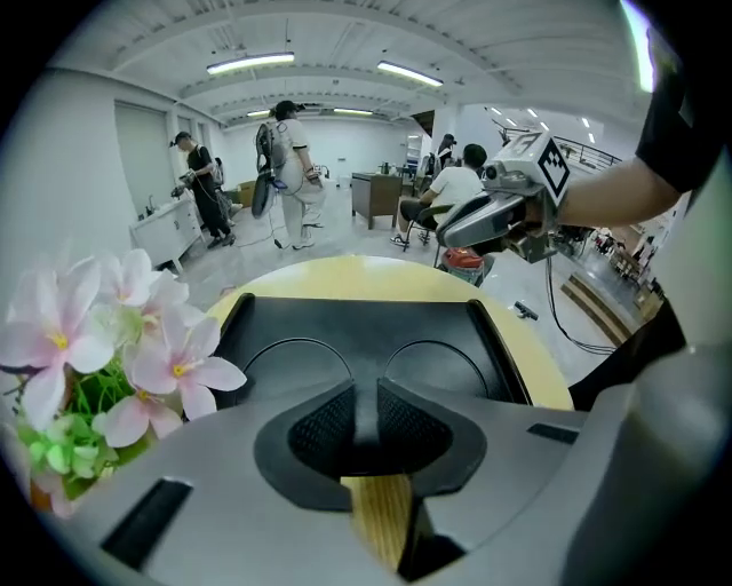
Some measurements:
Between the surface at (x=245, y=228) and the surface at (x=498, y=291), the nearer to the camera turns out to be the surface at (x=498, y=291).
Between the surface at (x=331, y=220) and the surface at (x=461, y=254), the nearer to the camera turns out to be the surface at (x=461, y=254).
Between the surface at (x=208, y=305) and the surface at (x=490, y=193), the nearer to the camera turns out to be the surface at (x=490, y=193).
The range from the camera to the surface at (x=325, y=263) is 0.36 m.
